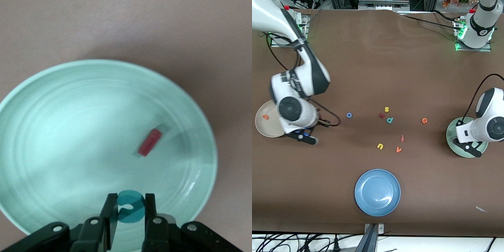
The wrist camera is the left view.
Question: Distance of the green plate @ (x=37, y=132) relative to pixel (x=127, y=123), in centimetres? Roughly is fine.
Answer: 8

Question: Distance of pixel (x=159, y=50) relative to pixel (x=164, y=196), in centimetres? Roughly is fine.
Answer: 14

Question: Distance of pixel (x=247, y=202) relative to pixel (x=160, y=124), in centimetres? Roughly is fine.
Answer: 15

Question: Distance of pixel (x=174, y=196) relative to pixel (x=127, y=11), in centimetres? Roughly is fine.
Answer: 17

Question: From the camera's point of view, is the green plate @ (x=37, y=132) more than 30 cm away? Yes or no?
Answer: No

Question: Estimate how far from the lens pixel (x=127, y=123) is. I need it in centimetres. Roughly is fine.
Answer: 18

